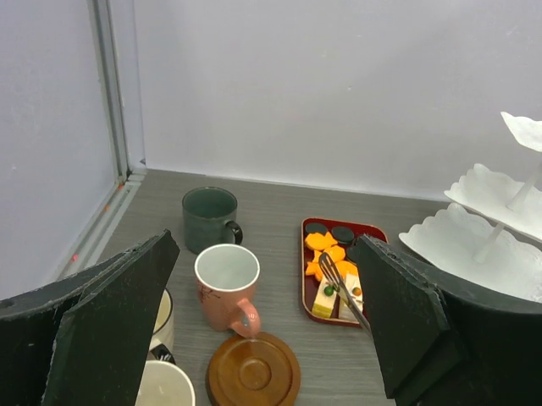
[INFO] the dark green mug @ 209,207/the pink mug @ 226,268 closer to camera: The pink mug
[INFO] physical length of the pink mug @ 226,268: 11.1 cm
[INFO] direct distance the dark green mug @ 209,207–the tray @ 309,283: 21.6 cm
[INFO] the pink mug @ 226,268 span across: 6.8 cm
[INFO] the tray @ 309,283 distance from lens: 54.0 cm
